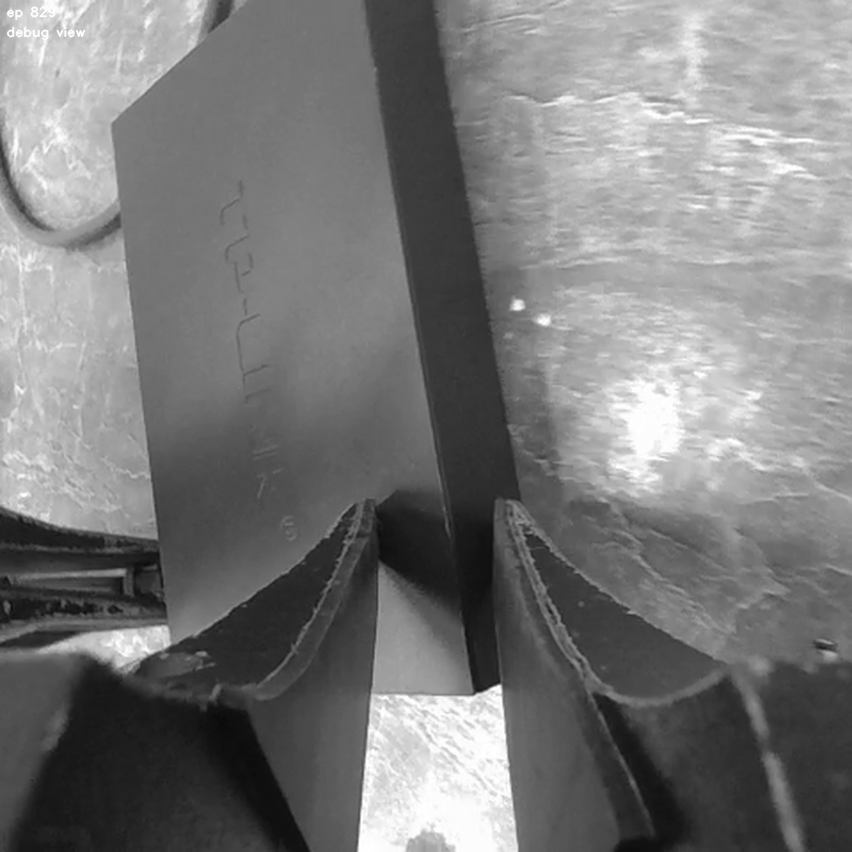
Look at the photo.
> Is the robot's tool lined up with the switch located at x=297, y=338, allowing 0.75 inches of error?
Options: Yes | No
No
